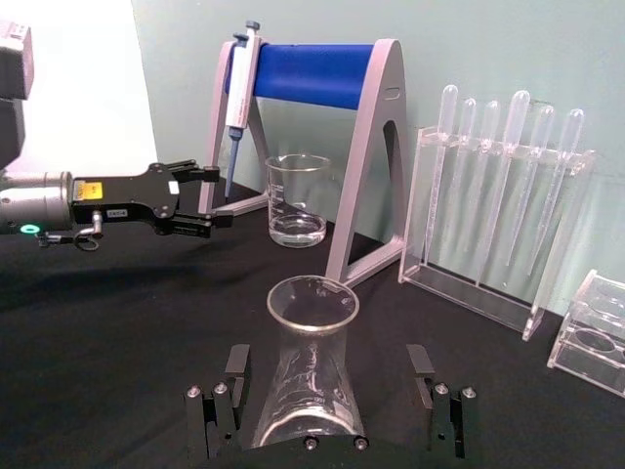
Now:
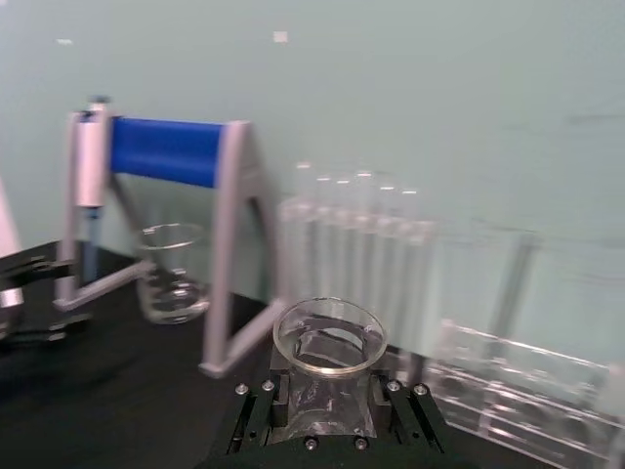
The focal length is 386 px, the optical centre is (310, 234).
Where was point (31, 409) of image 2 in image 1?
[179, 292]
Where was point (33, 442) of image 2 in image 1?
[182, 315]
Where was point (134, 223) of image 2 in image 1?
[265, 154]
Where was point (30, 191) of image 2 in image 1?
[176, 127]
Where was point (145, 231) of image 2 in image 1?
[275, 158]
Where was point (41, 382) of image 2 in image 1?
[186, 274]
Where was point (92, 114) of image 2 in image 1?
[245, 39]
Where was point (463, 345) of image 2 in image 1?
[609, 301]
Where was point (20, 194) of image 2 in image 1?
[168, 131]
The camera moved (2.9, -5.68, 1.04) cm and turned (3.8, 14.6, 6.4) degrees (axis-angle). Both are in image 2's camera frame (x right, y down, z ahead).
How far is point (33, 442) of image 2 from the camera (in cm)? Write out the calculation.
In image 1: (182, 315)
Lens distortion: small
Corrected for the turn = (182, 315) rotated by (-3.8, -14.6, -6.4) degrees = (70, 377)
Disparity in y = 377 - 442 = -65 px
Pixels from centre = 377 - 234 = 143 px
Depth = (focal length · move down - pixels from centre · move ahead) / disparity = (386 · (-5.68) - 143 · 1.04) / (-65) = (-2192.48 - 148.72) / (-65) = -2341.2 / (-65) = 36.0 cm
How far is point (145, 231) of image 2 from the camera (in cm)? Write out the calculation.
In image 1: (275, 158)
Lens distortion: small
Corrected for the turn = (275, 158) rotated by (-3.8, -14.6, -6.4) degrees = (165, 191)
Disparity in y = 191 - 231 = -40 px
Pixels from centre = 191 - 234 = -43 px
Depth = (focal length · move down - pixels from centre · move ahead) / disparity = (386 · (-5.68) - (-43) · 1.04) / (-40) = (-2192.48 - (-44.72)) / (-40) = -2147.76 / (-40) = 53.7 cm
